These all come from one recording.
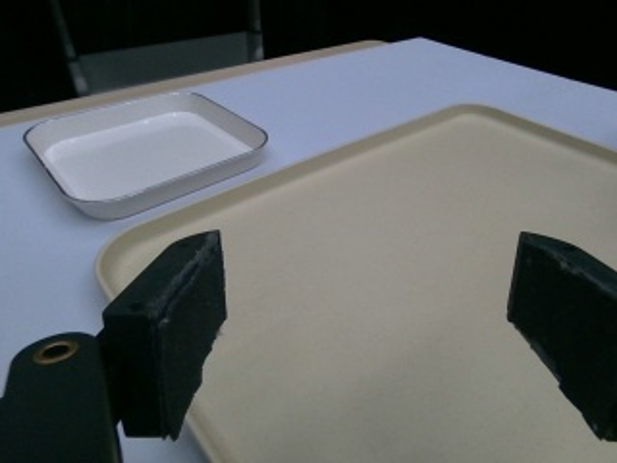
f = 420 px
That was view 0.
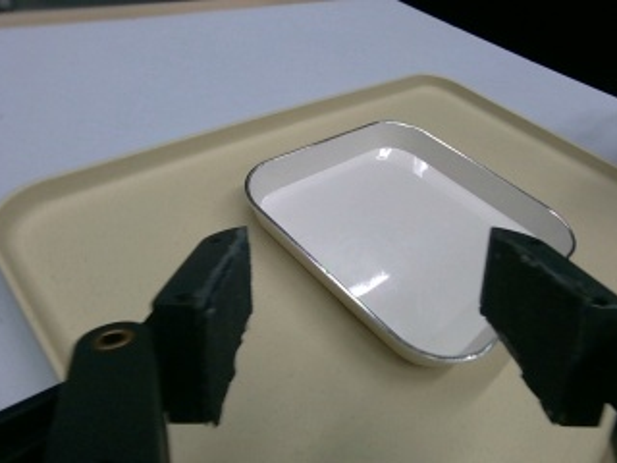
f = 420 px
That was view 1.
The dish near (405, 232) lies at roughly 24.3 cm from the camera.
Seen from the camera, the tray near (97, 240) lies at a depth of 20.5 cm.
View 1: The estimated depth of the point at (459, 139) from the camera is 33.3 cm.
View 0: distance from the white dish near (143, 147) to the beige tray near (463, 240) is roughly 26.4 cm
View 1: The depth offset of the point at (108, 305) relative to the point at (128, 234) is -3.0 cm.
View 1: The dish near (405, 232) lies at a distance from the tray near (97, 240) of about 16.3 cm.
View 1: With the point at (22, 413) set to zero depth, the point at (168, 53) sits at 30.9 cm.
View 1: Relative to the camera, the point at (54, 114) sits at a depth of 28.0 cm.
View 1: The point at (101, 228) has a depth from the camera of 21.1 cm.
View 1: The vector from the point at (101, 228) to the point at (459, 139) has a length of 26.6 cm.
